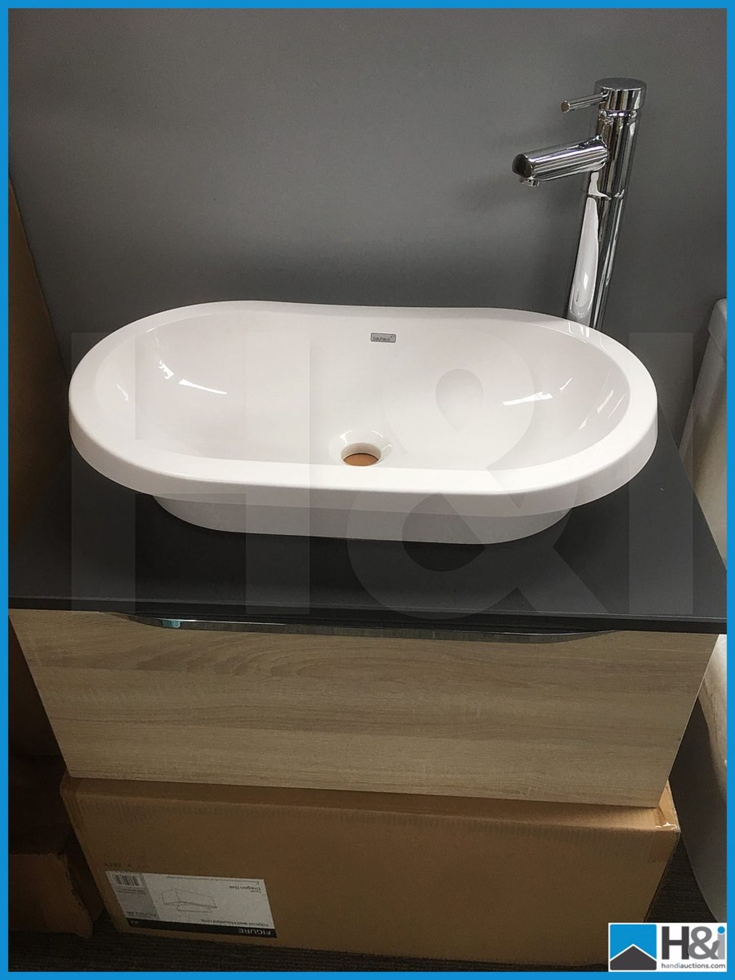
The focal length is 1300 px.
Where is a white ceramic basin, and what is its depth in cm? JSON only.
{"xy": [375, 396], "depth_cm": 152.4}
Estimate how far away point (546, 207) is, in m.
1.523
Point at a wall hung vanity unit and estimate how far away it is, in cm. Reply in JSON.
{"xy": [378, 560], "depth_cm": 130.9}
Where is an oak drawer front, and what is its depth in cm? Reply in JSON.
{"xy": [368, 708], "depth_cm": 133.9}
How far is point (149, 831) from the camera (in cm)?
147.8
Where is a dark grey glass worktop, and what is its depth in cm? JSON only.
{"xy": [377, 581], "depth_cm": 128.8}
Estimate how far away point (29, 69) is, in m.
1.472
